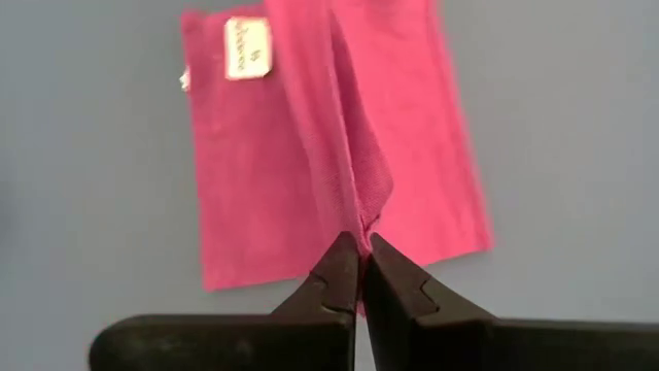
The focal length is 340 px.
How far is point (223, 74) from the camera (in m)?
0.275
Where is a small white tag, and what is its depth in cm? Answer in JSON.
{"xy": [248, 42], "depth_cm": 27.7}
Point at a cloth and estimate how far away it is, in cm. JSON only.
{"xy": [286, 170], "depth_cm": 26.3}
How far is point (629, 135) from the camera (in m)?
0.276
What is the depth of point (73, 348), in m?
0.247
